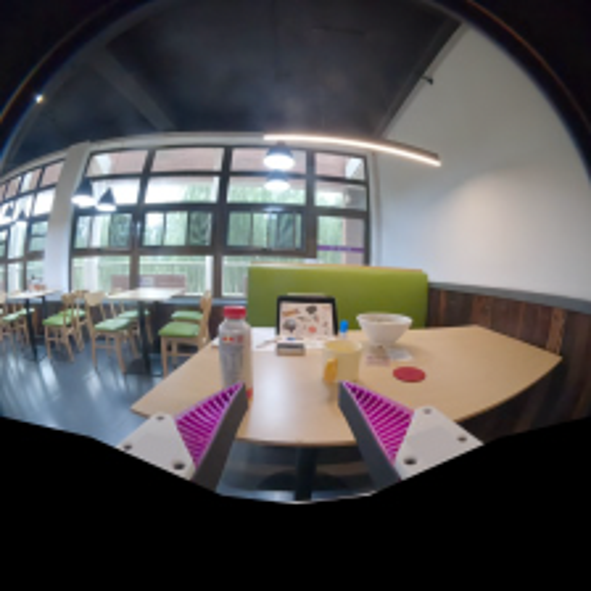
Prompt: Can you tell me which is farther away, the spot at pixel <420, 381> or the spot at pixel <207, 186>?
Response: spot at pixel <207, 186>

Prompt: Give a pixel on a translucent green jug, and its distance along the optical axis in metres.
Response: no translucent green jug in this image

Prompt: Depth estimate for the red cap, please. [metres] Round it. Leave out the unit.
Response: 0.4

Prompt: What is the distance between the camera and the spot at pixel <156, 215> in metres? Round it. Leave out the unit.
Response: 2.5

